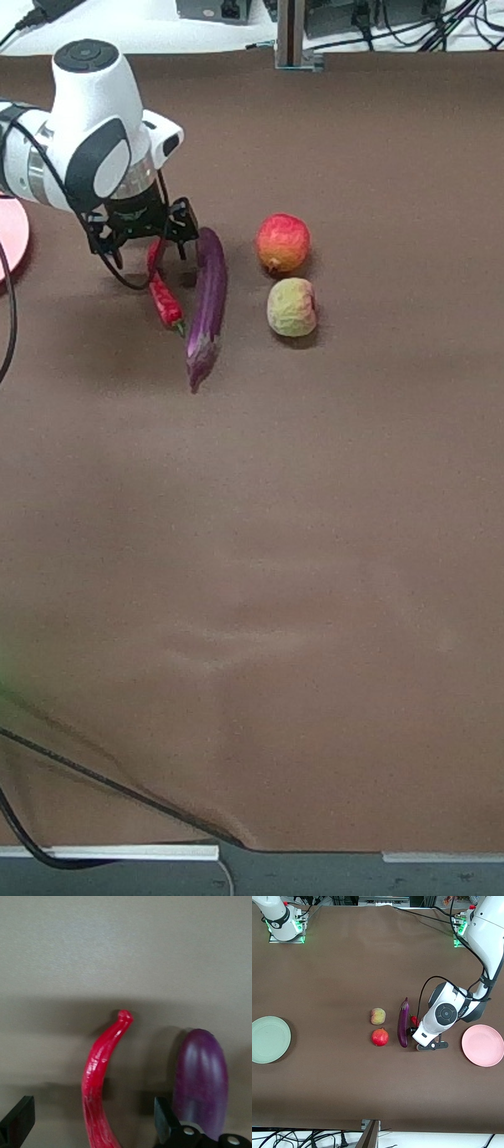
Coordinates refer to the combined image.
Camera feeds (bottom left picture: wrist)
> Compute the left/right, up/down and forward/back components of the move to the red chili pepper at (101, 1069), in the hand frame.
Options: right: 6 mm, up: 27 mm, back: 2 mm | right: 6 mm, down: 27 mm, back: 2 mm
right: 6 mm, up: 27 mm, back: 2 mm
